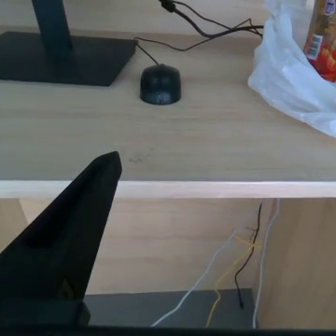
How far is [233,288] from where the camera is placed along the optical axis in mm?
1089

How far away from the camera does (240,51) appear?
0.550 m

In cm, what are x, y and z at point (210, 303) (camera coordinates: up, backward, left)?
(-48.8, -106.3, -15.3)

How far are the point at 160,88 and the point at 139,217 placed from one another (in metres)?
0.596

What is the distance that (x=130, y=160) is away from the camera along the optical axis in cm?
27.3

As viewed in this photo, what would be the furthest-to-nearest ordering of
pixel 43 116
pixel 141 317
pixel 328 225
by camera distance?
pixel 141 317 → pixel 328 225 → pixel 43 116

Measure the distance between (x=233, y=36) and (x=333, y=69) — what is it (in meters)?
0.265

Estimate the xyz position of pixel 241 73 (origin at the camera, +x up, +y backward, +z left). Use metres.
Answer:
(0.147, -0.460, -0.114)

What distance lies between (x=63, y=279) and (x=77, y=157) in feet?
0.669

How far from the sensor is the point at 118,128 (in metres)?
0.321

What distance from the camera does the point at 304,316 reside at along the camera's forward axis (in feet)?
2.117

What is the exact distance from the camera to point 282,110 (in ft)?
1.101

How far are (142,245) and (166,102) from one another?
2.297 ft

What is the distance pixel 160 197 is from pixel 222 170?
5.7cm

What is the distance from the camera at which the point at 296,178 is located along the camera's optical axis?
24.4 centimetres

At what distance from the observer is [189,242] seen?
0.963 m

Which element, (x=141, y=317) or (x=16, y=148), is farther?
(x=141, y=317)

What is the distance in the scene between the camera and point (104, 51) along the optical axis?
499mm

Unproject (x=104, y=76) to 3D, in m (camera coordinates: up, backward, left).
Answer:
(0.122, -0.423, 0.083)

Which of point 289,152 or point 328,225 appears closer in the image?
point 289,152

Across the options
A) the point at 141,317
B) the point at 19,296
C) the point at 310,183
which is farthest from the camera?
the point at 141,317

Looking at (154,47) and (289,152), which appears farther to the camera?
(154,47)

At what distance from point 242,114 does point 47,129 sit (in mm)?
207
